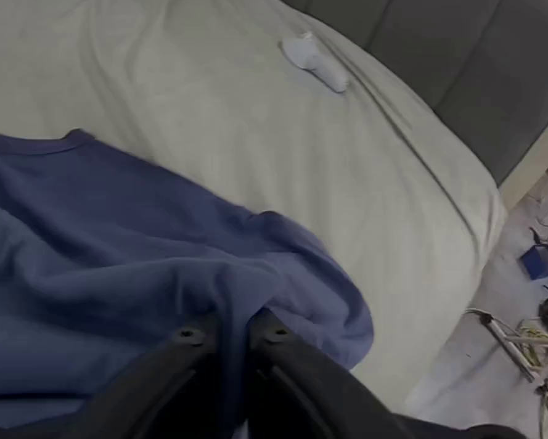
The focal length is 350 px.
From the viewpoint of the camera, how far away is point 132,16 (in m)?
0.406

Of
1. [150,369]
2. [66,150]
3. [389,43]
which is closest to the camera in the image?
[150,369]

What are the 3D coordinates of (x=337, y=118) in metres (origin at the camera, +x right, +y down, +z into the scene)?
(0.083, -0.127, 0.432)

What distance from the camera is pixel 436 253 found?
0.351 m

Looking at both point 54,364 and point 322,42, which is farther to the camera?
point 322,42

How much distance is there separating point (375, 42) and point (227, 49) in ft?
0.934

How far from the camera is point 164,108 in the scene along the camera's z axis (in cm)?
31.7

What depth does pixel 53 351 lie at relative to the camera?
0.468ft

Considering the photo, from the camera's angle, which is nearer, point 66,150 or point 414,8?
point 66,150

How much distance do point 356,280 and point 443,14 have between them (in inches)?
18.15

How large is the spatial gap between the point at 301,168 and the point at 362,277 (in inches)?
4.81

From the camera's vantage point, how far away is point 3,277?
0.150 metres

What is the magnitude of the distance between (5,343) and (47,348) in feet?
0.073

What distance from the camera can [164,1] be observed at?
475 millimetres

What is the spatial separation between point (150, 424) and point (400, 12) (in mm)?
636

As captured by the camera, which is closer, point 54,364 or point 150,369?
point 150,369

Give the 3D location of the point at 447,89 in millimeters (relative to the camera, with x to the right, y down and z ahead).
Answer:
(293, -200, 510)

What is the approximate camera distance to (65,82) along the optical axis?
27.8 cm

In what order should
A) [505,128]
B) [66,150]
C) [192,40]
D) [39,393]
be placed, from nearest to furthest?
[39,393] < [66,150] < [192,40] < [505,128]

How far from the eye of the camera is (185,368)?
80mm

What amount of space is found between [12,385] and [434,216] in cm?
40.9

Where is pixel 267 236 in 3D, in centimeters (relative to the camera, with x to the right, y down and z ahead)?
(-0.4, 1.2, 24.0)

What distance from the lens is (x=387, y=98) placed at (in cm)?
50.6
